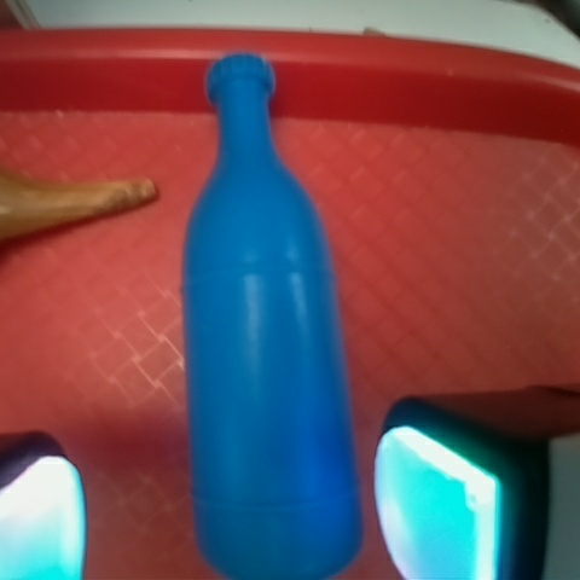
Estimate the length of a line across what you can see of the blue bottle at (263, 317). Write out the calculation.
Real size ≈ 3.4 cm
Endpoints: (185, 323), (337, 313)
Size in pixels = √((337 - 185)² + (323 - 313)²) = 152 px
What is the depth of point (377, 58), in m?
0.105
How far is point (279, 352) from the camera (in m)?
0.080
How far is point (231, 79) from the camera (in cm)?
9.7
